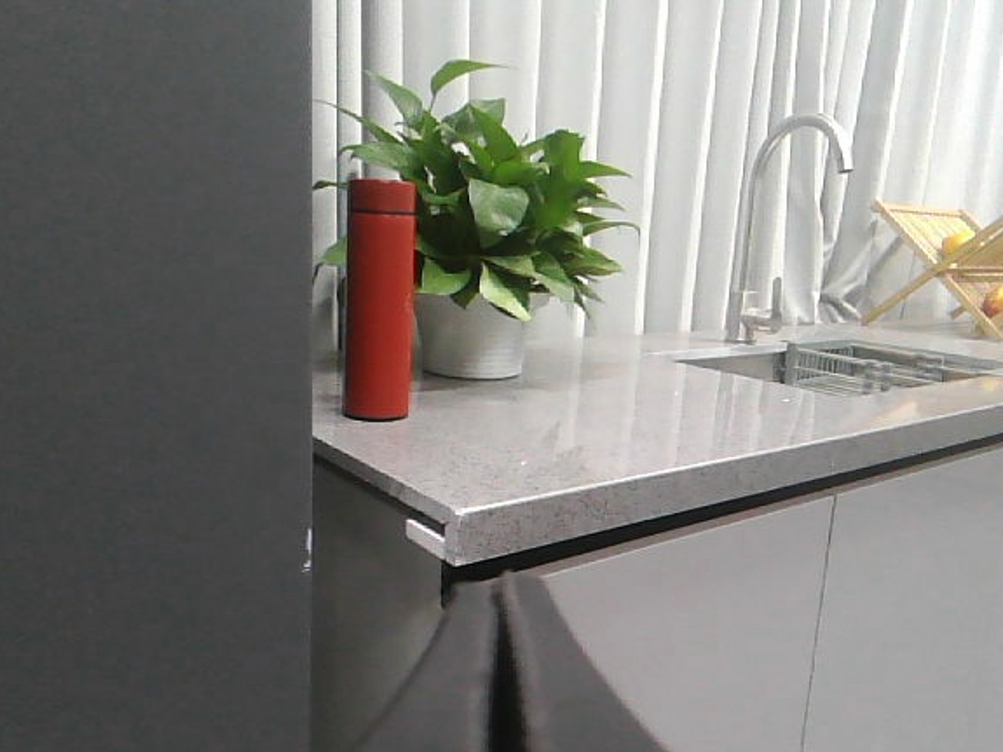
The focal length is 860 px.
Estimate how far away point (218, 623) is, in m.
0.486
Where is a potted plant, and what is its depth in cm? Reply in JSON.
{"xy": [485, 229], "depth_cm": 108.1}
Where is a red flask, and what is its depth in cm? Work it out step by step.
Position in the image: (381, 302)
Endpoints: (347, 299), (415, 300)
Apparent size = sqrt((415 - 347)^2 + (300 - 299)^2) = 68 px
Physical size: about 7.3 cm
Depth = focal length * physical size / apparent size = 860 * 7.3 / 68 = 92.3 cm
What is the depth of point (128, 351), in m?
0.434
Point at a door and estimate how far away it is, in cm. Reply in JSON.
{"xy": [112, 421], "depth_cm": 43.3}
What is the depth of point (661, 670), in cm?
85.1
